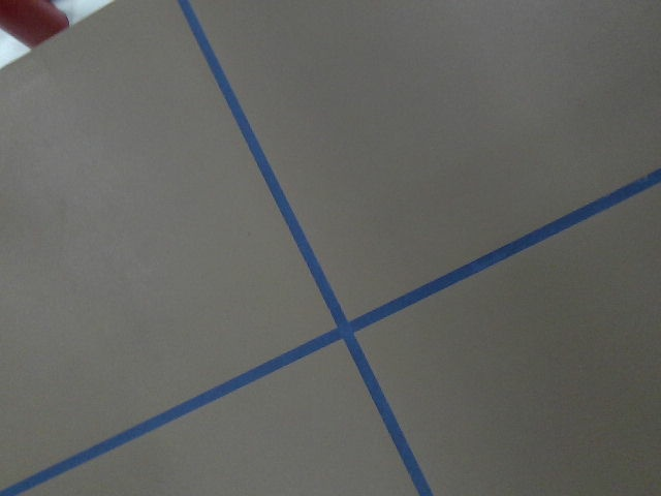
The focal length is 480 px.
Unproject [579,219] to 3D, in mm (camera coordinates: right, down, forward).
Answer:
(200, -25, 385)

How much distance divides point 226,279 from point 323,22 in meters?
0.26

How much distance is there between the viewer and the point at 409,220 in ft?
1.35

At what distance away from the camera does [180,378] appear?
1.402ft

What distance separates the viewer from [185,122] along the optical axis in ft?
1.51

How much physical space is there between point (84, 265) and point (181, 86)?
0.641 ft

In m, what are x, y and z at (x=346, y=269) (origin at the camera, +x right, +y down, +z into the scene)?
(0.013, 0.016, 0.415)

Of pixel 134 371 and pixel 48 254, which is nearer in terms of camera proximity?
pixel 134 371

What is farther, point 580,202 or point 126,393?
point 126,393

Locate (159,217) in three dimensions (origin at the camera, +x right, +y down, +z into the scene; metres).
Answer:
(-0.161, -0.031, 0.451)

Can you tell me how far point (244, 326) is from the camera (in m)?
0.42

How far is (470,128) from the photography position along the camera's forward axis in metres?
0.41

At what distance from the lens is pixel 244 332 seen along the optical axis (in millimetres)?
423

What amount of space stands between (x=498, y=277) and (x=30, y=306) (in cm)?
43.3

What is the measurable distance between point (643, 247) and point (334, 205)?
25.0cm

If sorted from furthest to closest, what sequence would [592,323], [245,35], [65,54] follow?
[65,54] → [245,35] → [592,323]

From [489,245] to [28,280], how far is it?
43.2 centimetres

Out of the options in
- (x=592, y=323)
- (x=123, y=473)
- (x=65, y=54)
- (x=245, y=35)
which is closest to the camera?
(x=592, y=323)

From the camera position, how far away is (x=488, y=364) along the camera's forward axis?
38.5cm

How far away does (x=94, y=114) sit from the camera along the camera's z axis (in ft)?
1.57

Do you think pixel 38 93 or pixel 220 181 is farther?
pixel 38 93

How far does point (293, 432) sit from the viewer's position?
40.4 cm

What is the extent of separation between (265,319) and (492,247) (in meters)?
0.20
